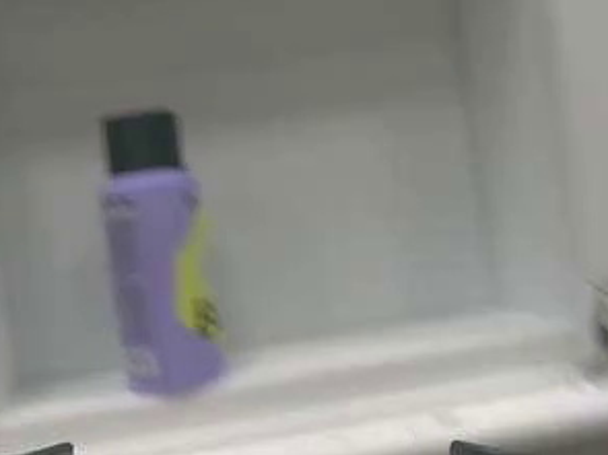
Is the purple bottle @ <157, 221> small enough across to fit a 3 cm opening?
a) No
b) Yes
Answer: a)
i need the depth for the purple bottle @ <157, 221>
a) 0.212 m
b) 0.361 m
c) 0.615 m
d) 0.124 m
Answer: b)
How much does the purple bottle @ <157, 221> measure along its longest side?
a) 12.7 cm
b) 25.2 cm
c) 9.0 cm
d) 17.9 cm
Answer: a)
